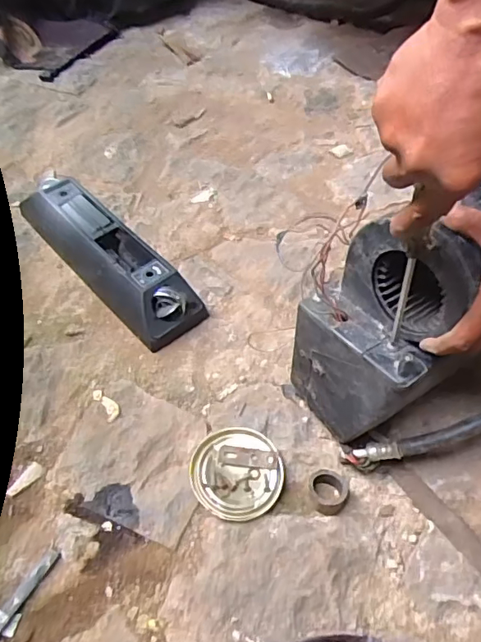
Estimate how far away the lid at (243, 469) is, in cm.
59.1
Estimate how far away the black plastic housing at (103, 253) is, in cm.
80.5
